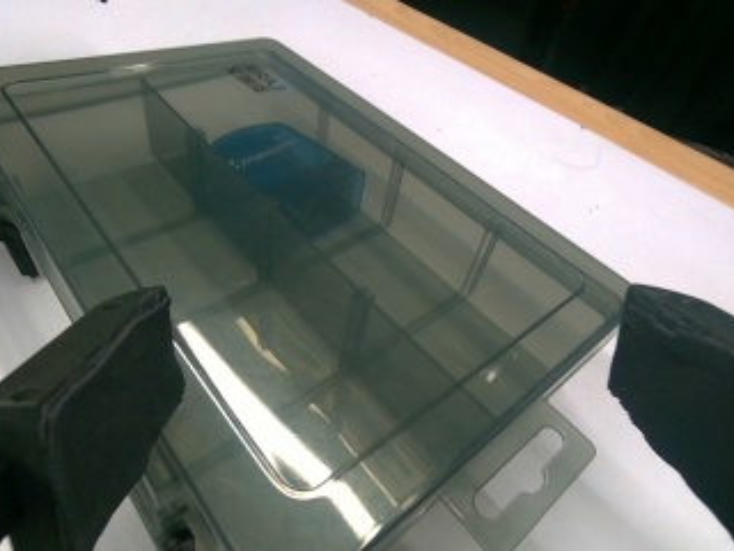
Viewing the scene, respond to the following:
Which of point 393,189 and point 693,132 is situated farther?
point 693,132

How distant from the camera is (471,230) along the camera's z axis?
18.8 cm

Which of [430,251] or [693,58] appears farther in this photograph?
[693,58]

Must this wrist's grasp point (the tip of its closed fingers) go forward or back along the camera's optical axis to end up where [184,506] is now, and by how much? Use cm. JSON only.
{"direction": "back", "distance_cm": 2.7}

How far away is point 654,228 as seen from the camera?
0.854 feet

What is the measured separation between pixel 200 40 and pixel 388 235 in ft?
0.72

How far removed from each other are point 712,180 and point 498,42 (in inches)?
46.84

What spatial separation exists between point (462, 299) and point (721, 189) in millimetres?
251

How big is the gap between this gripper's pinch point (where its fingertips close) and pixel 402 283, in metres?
0.09

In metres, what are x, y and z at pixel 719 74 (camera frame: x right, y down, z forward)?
(1.141, -0.652, 1.647)

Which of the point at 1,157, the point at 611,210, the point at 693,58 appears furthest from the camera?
the point at 693,58

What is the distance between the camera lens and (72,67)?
0.617 ft

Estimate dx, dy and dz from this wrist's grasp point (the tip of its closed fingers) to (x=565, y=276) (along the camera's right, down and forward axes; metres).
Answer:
(0.060, -0.006, 0.053)

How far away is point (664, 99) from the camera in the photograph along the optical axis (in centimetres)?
176.9

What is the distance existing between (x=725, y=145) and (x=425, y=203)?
2.02 meters

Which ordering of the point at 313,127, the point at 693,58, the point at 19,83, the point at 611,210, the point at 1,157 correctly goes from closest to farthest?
the point at 1,157
the point at 19,83
the point at 313,127
the point at 611,210
the point at 693,58

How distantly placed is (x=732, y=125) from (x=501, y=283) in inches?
78.46

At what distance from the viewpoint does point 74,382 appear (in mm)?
61

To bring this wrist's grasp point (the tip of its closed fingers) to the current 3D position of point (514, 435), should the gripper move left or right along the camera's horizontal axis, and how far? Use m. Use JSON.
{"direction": "right", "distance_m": 0.031}

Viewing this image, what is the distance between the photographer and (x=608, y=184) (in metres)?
0.28

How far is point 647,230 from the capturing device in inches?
10.13

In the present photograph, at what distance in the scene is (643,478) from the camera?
16.2 centimetres

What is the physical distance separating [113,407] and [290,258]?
0.10 metres

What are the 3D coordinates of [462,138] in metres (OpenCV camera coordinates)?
(0.055, -0.080, 0.293)

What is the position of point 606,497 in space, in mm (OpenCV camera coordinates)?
(74, 68, 156)

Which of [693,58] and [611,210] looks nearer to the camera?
[611,210]

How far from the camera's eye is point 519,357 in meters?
0.14
